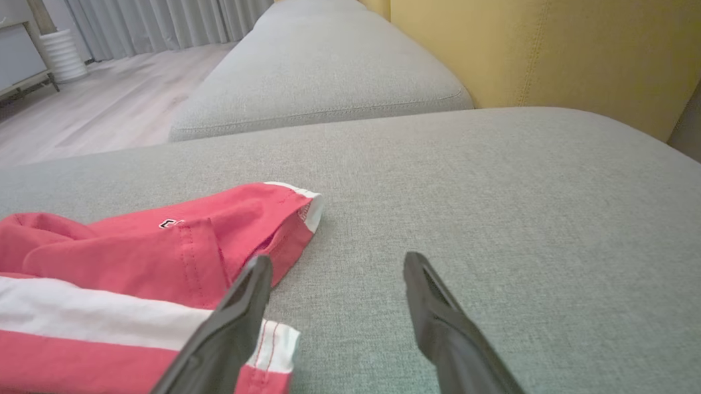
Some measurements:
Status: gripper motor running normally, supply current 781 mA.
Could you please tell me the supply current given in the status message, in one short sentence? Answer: The supply current is 781 mA.
Can you tell how far the point at (x=578, y=193) is from the camera, in centimetres? Number only. Answer: 24.8
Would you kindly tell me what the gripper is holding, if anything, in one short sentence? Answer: The gripper is open and isn't holding anything between its fingers.
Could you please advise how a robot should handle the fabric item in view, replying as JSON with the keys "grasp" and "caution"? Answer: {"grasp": "Pinch a raised edge or fold gently between the fingertips and lift slowly", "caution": "Avoid pinching the upholstery underneath or pulling hard on the seams"}
i need the depth for the point at (x=297, y=86)
Give it in centimetres. Number only. Answer: 60.5
distance from camera to the garment located at (x=107, y=272), in centimetres? Number only. Answer: 15.1
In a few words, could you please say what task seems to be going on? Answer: Probably picking up or folding clothing
the depth at the point at (x=577, y=254), in centimetres? Number only. Answer: 19.6
